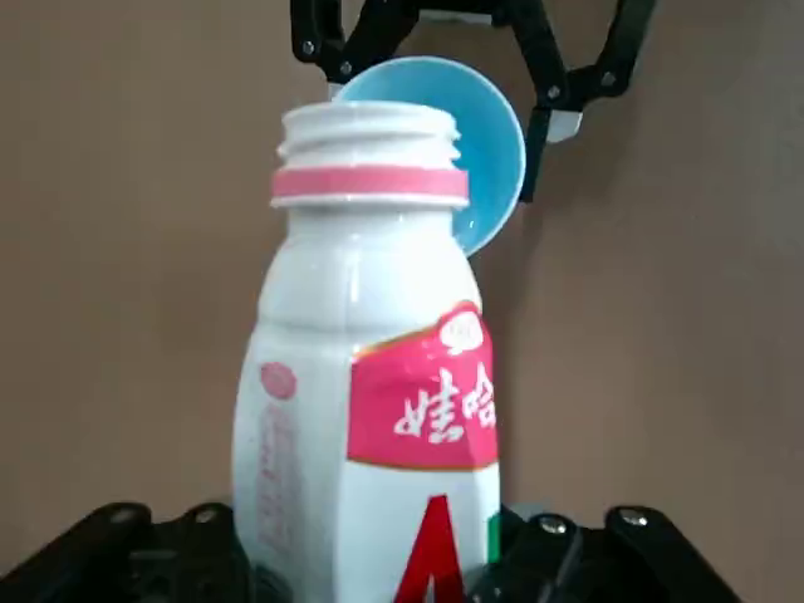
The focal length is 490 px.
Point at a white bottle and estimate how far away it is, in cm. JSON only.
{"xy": [367, 476], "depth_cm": 8.3}
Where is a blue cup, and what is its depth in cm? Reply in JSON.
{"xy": [450, 87], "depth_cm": 16.8}
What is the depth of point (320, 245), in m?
0.089
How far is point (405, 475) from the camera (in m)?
0.084
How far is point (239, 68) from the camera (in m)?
0.261
